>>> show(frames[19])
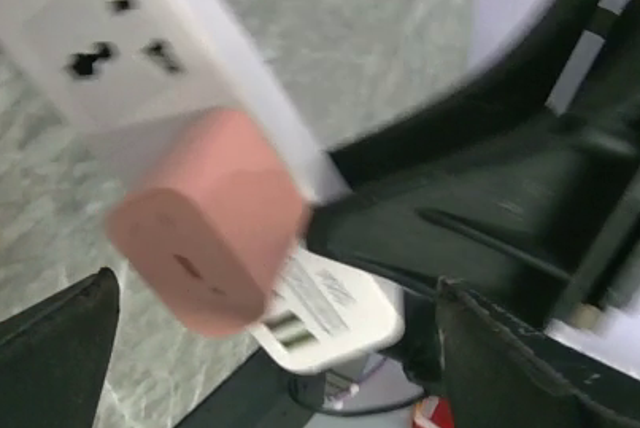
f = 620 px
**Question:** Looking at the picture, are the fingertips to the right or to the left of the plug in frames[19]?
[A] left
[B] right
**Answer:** B

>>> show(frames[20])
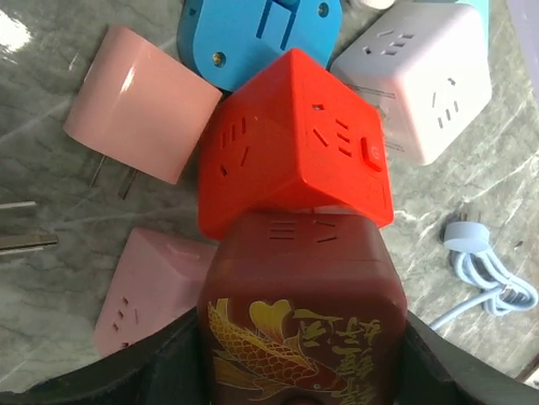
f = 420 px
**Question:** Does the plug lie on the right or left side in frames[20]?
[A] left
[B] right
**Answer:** B

